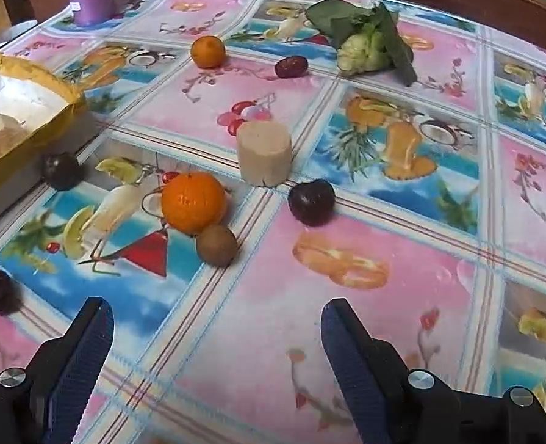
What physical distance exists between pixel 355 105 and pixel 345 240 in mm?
137

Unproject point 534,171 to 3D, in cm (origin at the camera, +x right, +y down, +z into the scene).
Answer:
(22.0, -3.8, 25.4)

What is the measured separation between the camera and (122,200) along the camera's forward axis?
8.68 inches

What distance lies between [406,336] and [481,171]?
150mm

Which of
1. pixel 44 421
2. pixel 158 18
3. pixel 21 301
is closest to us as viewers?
pixel 44 421

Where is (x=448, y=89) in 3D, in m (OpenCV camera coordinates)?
(0.173, -0.123, 0.318)

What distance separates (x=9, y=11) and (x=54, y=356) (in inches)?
91.04

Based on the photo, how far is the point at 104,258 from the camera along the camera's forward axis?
194mm

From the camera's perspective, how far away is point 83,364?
0.082 metres

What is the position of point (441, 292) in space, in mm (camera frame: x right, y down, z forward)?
(93, 38, 188)

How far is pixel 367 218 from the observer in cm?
21.7

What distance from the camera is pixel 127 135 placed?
0.260 meters

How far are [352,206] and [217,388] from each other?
12.9 centimetres

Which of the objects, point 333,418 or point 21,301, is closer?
point 333,418

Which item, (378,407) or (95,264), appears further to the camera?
(95,264)

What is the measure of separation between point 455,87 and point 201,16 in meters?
0.310

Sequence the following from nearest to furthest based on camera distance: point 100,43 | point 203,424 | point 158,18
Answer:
point 203,424 → point 100,43 → point 158,18

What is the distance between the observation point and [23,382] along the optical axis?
64mm

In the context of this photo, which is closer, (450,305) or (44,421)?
(44,421)

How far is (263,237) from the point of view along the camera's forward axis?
207 mm

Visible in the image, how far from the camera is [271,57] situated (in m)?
0.340

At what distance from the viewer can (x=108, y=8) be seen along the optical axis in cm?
41.8

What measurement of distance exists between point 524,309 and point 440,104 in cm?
19.4
